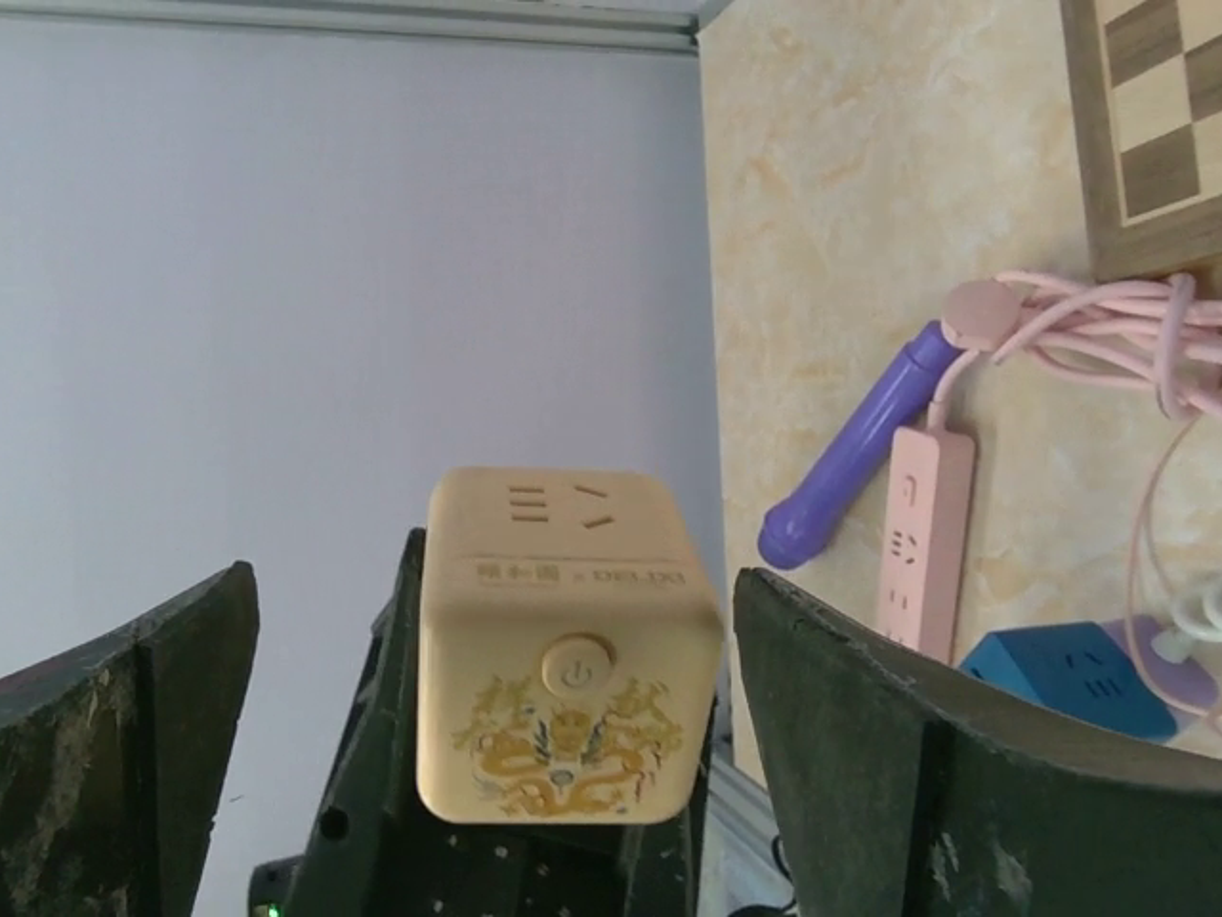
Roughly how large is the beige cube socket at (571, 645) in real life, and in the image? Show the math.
True span ≈ 7.3 cm
Endpoints: (568, 822), (575, 473)
Apparent span = sqrt((575 - 568)^2 + (822 - 473)^2) = 349 px
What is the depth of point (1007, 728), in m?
0.077
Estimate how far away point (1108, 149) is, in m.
0.376
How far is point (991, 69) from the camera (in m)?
0.464
